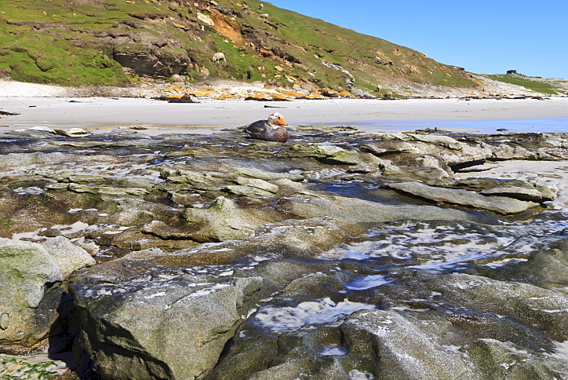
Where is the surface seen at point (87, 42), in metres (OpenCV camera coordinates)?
(-23.13, -17.35, 58.71)

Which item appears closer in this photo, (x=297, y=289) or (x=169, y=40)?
(x=297, y=289)

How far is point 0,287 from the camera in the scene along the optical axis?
14.3 feet

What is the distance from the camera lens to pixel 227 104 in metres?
42.4

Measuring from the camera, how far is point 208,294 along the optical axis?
155 inches

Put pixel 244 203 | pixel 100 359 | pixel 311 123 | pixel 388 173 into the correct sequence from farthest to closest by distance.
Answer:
1. pixel 311 123
2. pixel 388 173
3. pixel 244 203
4. pixel 100 359

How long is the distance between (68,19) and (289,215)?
6691cm

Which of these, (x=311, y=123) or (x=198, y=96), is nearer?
(x=311, y=123)

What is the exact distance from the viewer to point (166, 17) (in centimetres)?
7258

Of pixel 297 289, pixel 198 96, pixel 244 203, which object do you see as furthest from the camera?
pixel 198 96

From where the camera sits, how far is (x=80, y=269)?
505 cm

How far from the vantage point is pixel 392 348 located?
3136 mm

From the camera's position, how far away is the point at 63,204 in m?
7.36

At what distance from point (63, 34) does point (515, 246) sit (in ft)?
208

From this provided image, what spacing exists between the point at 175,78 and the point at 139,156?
49919 mm

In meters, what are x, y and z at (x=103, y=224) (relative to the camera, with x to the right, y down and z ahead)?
(-2.48, 0.47, 6.82)

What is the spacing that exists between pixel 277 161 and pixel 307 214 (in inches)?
206

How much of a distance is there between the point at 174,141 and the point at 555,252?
12.3 meters

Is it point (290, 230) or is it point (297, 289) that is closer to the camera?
point (297, 289)

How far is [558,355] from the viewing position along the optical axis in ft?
10.7

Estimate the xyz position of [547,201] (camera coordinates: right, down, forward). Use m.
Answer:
(4.74, 0.20, 8.53)

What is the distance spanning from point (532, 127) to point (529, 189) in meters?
15.9

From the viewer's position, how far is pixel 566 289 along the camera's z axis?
4.51m
